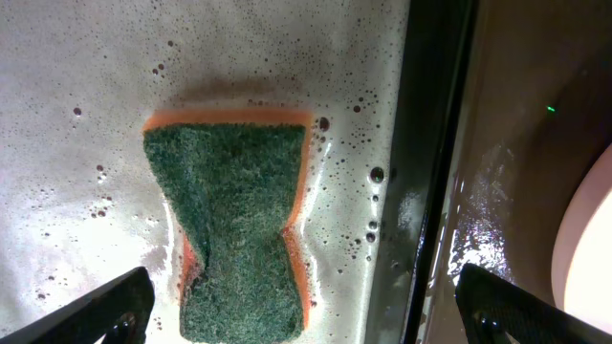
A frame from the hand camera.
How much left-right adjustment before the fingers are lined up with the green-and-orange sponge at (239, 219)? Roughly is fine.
2 cm left.
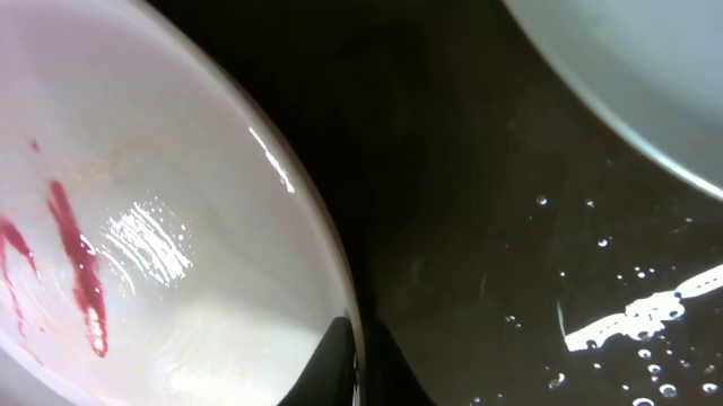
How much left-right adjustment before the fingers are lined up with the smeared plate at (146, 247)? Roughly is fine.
6 cm left.
